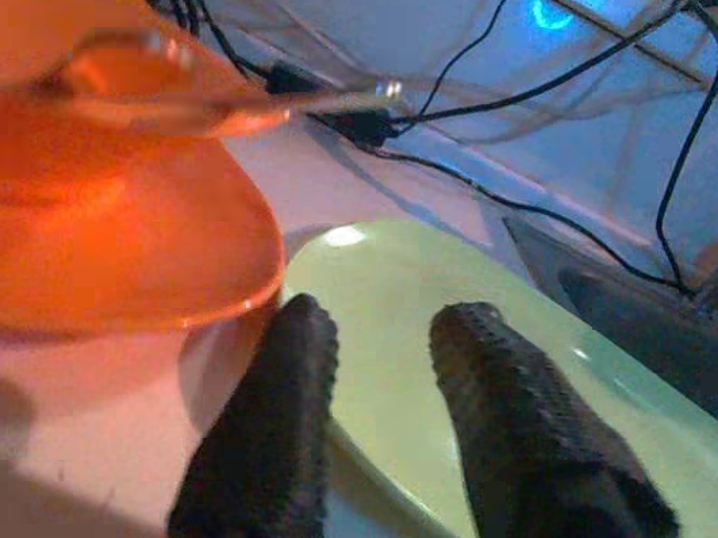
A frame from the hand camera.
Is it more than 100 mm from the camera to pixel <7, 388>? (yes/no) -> Yes
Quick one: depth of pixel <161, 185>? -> Roughly 23.9 cm from the viewpoint.
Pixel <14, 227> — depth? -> Maybe 17.1 cm.
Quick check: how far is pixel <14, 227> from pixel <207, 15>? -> ~41.4 cm
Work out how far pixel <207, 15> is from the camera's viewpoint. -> About 51.8 cm from the camera.
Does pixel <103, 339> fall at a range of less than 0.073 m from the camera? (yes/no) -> No
